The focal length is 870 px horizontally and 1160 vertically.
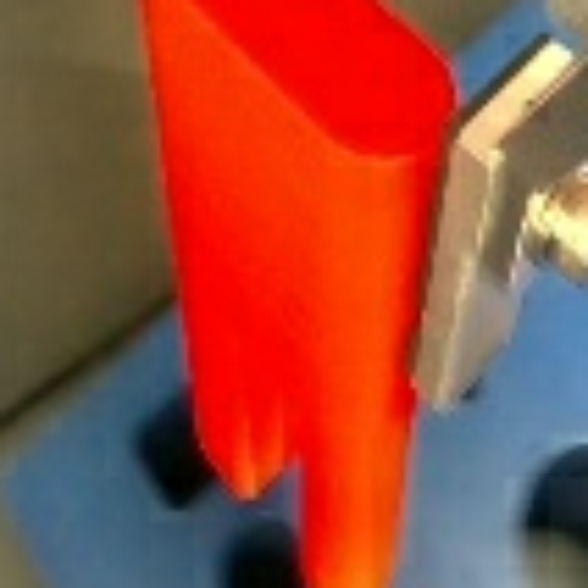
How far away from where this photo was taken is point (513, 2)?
326 millimetres

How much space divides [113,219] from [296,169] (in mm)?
166

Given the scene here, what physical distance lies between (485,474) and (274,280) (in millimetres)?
102

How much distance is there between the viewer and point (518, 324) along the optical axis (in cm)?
23.4

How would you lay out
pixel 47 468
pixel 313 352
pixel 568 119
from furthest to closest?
pixel 47 468 → pixel 313 352 → pixel 568 119

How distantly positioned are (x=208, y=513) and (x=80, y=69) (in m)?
0.11

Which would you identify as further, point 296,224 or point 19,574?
point 19,574

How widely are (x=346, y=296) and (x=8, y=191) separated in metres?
0.17

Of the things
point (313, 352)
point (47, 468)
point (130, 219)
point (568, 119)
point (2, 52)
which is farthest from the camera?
point (130, 219)

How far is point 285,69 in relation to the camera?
0.385ft

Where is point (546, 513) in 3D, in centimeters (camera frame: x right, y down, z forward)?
(7.3, 4.8, 24.9)

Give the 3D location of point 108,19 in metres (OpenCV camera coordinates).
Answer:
(-0.056, -0.061, 0.265)

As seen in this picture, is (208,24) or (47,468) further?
(47,468)

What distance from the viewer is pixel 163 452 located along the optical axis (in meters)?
0.23

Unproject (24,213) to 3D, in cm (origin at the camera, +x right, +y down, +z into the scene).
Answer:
(-8.2, -1.8, 26.3)

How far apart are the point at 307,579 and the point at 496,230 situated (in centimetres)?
9.0

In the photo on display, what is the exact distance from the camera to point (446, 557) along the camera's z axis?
20.8 cm

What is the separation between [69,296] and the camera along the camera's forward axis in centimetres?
27.3

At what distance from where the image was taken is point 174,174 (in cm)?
14.8

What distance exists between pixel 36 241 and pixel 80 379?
3.7cm

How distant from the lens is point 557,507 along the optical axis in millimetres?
246

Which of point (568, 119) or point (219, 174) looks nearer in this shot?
point (568, 119)

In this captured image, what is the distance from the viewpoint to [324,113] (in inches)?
4.45
